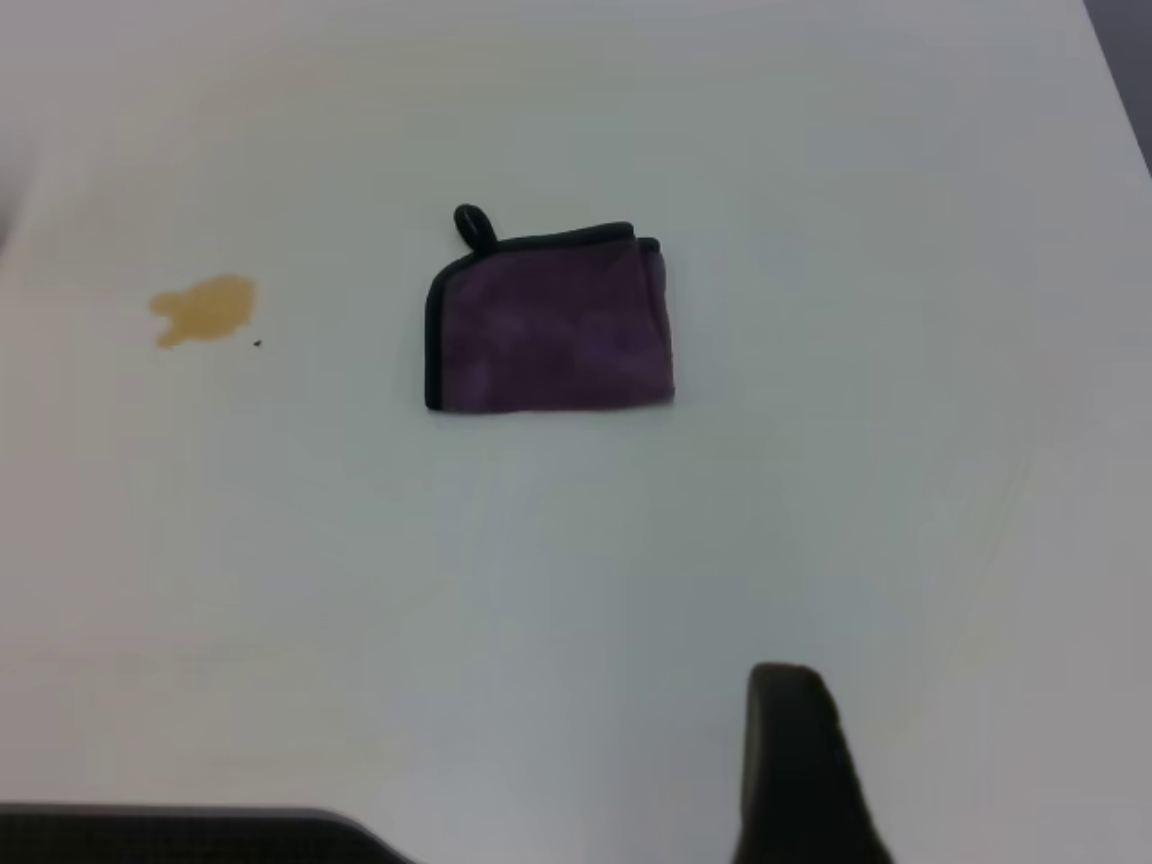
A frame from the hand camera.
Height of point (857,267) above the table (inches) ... 0.0
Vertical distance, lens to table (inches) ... 18.2
